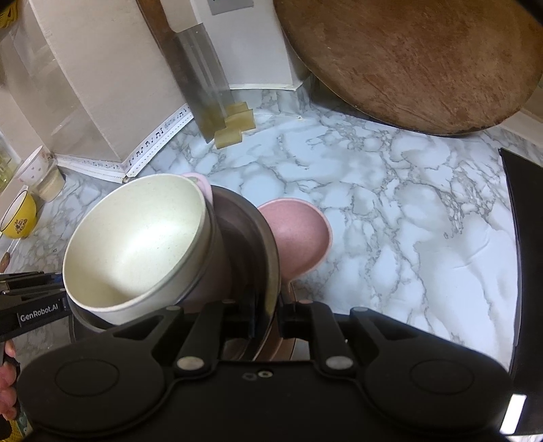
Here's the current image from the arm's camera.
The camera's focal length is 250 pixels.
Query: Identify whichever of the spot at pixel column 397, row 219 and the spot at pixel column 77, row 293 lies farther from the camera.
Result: the spot at pixel column 397, row 219
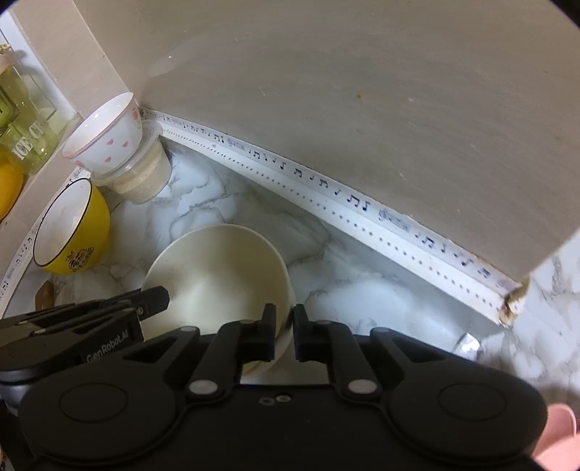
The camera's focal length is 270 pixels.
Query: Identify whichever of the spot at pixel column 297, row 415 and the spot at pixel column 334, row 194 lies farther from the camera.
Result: the spot at pixel column 334, row 194
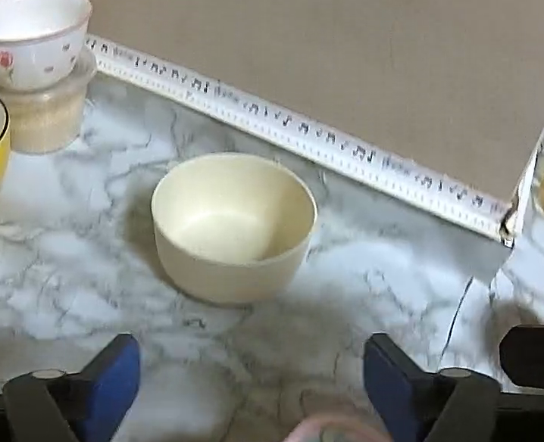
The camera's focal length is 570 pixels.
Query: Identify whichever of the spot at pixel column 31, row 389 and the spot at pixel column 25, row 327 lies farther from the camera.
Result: the spot at pixel column 25, row 327
